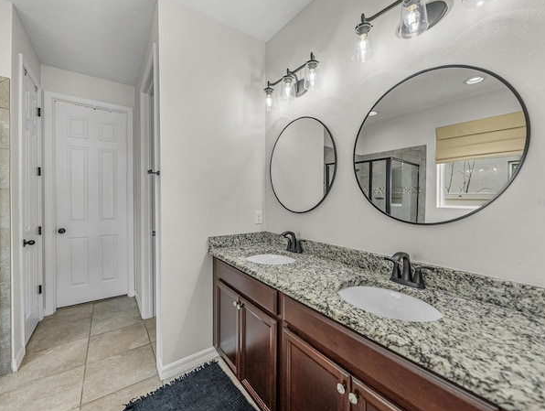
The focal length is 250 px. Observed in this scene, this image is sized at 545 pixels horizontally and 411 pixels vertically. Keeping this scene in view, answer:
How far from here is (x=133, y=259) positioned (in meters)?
3.23

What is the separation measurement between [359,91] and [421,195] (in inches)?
28.5

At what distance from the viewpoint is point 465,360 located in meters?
0.61

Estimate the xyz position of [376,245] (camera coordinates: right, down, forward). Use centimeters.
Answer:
(60, 23, 139)

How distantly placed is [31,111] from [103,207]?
1.17 m

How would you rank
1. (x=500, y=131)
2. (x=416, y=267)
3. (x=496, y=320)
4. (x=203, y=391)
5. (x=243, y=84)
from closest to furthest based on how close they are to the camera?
(x=496, y=320) → (x=500, y=131) → (x=416, y=267) → (x=203, y=391) → (x=243, y=84)

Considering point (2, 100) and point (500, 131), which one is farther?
point (2, 100)

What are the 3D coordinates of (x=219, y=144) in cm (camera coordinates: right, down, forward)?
(-43, -50, 200)

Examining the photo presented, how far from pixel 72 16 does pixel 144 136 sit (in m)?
1.04

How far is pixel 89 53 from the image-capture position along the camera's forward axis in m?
2.46

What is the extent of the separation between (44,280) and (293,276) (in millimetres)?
2967

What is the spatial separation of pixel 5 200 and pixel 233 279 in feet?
5.73

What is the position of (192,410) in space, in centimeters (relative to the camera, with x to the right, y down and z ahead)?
(-48, 123, 150)

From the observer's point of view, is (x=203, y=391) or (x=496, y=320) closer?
(x=496, y=320)

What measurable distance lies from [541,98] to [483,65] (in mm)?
256

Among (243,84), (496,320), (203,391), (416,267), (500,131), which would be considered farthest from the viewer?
(243,84)

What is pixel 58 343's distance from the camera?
86.9 inches

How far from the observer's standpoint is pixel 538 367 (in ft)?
1.89

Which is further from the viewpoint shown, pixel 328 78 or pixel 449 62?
pixel 328 78

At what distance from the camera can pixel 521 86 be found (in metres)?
0.90

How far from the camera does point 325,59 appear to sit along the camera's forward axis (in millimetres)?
1682

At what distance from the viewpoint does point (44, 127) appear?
2700 millimetres

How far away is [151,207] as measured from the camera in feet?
8.74
